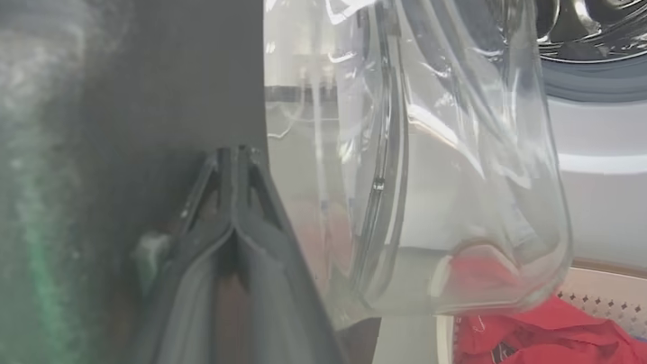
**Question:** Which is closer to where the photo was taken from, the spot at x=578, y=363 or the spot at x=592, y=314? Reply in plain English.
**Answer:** Looks like the spot at x=578, y=363.

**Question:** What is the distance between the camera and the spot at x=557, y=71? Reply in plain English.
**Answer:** 512mm from the camera.

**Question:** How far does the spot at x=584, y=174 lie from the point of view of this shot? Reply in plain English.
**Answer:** Roughly 551mm.

